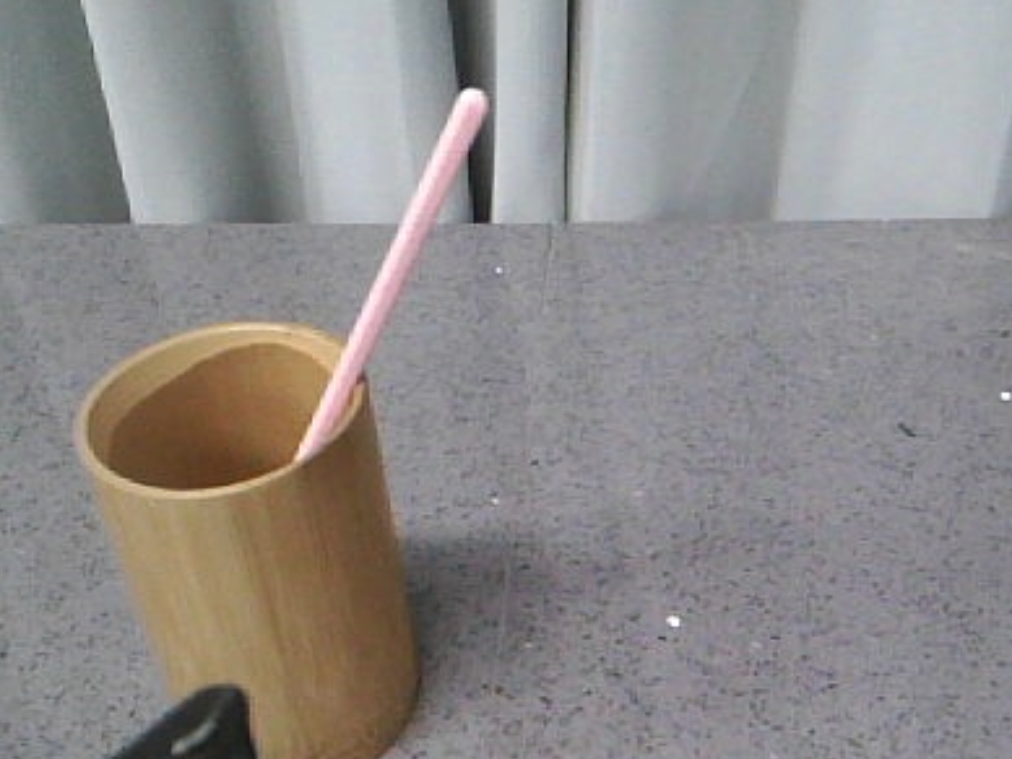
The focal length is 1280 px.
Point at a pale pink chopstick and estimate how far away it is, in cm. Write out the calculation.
Position in the image: (469, 110)
Opposite edges: (308, 456), (478, 91)
Span in pixels = √((478 − 308)² + (456 − 91)²) = 403 px
Real span ≈ 10.8 cm
Depth = focal length × real span ÷ span in pixels = 1280 × 10.8 ÷ 403 = 34.3 cm
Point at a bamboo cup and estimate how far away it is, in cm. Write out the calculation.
Position in the image: (261, 562)
Opposite edges: (136, 602), (388, 510)
Span in pixels = √((388 − 136)² + (602 − 510)²) = 268 px
Real span ≈ 7.4 cm
Depth = focal length × real span ÷ span in pixels = 1280 × 7.4 ÷ 268 = 35.3 cm
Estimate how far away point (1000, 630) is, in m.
0.466
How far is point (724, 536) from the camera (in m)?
0.507
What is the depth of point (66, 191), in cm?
73.1
